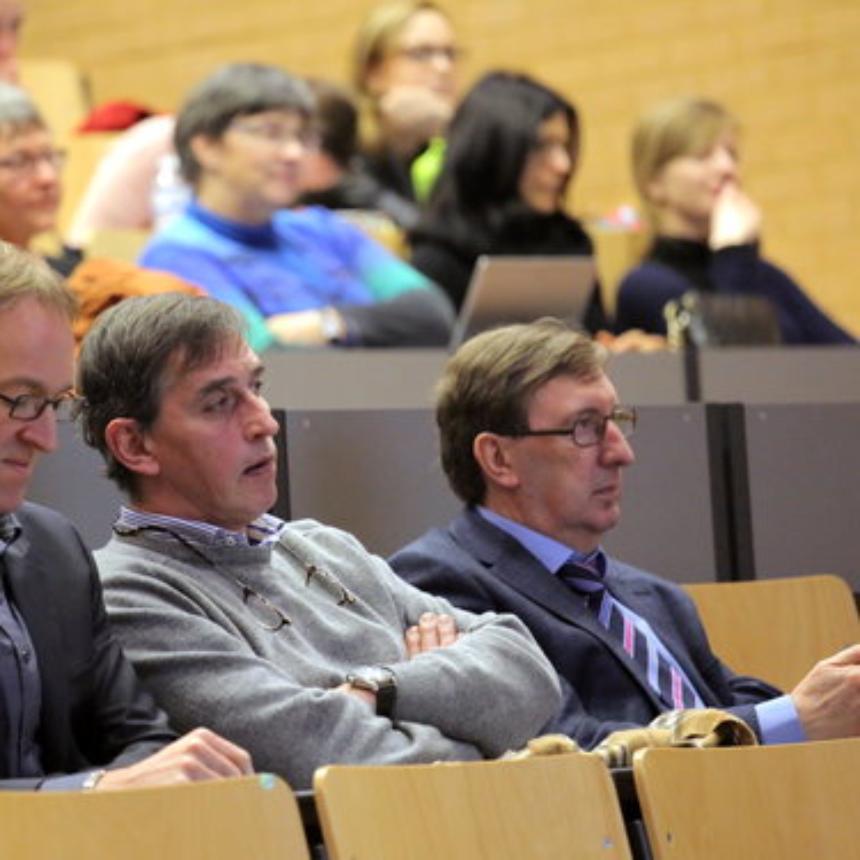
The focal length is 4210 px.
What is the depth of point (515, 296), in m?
8.152
